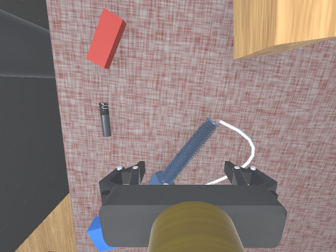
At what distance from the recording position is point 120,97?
0.644 feet

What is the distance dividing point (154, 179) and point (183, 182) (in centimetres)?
5.2

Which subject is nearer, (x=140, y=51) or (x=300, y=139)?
(x=140, y=51)

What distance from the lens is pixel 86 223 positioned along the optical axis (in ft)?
0.833

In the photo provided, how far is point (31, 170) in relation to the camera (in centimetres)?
57.6

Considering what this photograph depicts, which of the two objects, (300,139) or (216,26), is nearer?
(216,26)

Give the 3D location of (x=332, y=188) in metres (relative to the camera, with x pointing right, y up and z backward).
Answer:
(0.261, -0.100, -0.227)

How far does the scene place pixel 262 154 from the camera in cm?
21.4

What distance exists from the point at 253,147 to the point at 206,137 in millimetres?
79

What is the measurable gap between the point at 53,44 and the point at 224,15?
197 millimetres

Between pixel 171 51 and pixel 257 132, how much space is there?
15.7cm

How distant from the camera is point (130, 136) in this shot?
210mm

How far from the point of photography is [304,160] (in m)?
0.215

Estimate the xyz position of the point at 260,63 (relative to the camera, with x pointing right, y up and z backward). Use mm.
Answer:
(112, 76, -181)

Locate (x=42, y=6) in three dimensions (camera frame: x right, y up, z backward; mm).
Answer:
(-450, 428, -569)

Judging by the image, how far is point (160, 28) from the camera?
174mm

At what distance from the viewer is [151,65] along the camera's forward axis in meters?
0.185

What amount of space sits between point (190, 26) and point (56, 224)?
1.804 metres

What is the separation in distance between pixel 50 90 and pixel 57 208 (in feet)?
3.759

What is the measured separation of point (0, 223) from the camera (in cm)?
47.8
